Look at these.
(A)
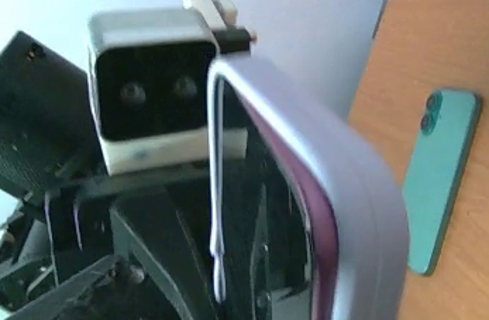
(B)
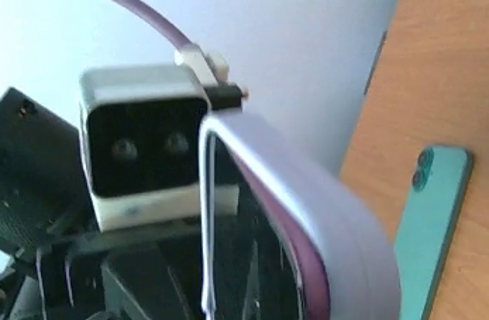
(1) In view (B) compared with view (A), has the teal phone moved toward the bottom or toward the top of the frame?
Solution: toward the bottom
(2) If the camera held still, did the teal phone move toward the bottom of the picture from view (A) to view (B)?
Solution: yes
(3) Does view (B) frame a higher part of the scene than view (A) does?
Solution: yes
